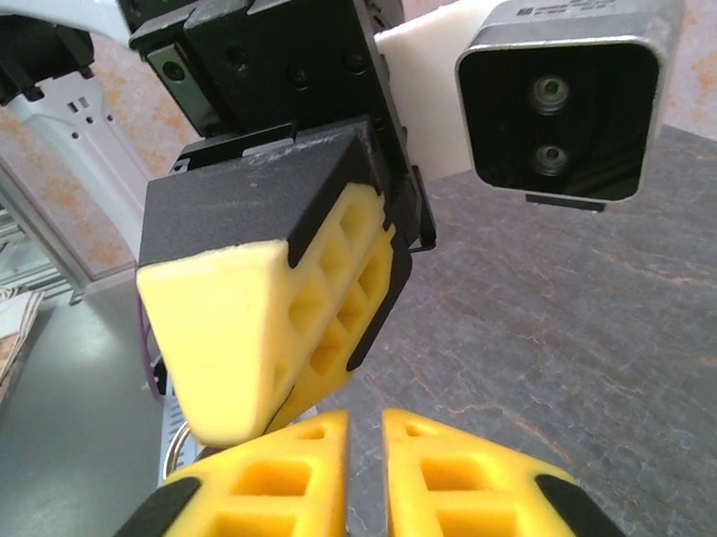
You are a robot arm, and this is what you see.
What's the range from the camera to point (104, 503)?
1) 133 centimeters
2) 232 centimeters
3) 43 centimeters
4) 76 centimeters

3

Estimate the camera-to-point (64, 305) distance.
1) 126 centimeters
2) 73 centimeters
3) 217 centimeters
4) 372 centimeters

2

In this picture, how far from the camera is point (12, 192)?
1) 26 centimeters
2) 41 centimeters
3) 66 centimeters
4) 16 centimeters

3

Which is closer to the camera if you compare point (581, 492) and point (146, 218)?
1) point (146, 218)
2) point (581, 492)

2

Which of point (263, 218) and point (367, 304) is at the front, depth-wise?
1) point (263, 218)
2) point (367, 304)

1

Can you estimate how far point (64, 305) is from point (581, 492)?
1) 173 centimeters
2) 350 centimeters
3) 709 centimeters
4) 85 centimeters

4

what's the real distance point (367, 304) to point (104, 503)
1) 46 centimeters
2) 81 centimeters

1

